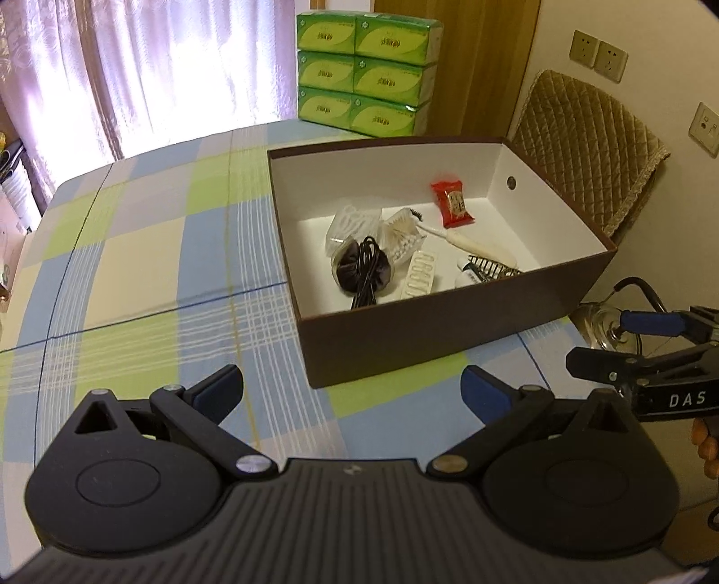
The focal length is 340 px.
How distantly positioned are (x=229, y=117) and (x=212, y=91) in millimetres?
154

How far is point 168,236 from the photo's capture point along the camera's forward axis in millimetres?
413

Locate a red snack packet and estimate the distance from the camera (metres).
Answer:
(452, 203), 0.435 metres

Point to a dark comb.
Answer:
(492, 270)

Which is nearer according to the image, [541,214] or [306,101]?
[541,214]

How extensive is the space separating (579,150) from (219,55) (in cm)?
127.9

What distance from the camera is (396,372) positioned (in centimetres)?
31.0

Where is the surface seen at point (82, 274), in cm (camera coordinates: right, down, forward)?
(-38.9, -2.1, 36.3)

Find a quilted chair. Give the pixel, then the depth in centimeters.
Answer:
(580, 148), 59.8 centimeters

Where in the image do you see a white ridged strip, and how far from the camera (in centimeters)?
[423,274], 33.4 centimeters

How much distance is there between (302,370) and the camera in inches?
12.15

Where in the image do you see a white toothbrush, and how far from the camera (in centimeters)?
[468,243], 41.3 centimeters

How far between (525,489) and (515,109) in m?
1.04

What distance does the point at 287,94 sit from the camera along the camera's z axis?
4.169 feet

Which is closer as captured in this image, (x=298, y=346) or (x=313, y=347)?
(x=313, y=347)

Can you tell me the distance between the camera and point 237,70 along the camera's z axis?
109.6cm

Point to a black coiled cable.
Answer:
(366, 270)

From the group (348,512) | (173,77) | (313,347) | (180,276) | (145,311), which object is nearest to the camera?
(348,512)

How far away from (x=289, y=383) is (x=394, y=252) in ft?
0.60

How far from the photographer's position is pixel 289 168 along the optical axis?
0.37 metres

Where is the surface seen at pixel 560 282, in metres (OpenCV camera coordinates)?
(0.197, -0.006, 0.276)

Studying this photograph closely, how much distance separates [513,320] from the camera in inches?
12.03

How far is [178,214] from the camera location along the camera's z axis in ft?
1.45
